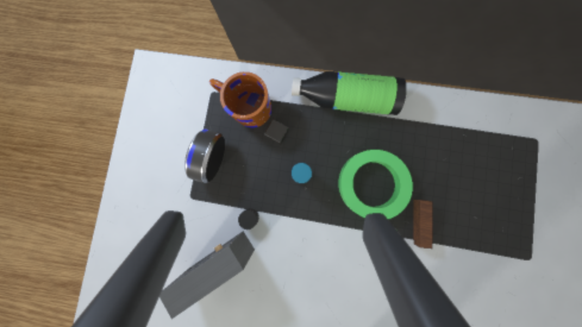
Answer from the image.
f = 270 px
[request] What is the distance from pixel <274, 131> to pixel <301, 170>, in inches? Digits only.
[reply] 4
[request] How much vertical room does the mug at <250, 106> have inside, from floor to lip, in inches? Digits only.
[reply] 3
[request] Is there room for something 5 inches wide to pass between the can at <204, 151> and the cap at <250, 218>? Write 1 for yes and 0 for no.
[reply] 0
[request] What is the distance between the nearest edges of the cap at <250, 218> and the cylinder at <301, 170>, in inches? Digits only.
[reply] 3
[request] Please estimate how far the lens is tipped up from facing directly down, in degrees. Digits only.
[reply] 3
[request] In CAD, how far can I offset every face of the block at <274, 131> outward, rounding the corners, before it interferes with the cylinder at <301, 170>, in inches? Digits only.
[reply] 2
